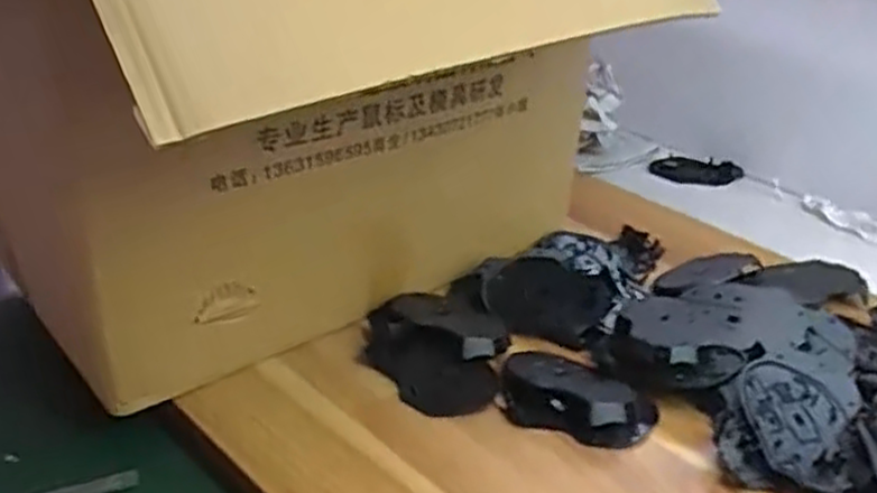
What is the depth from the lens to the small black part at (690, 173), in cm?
114.2
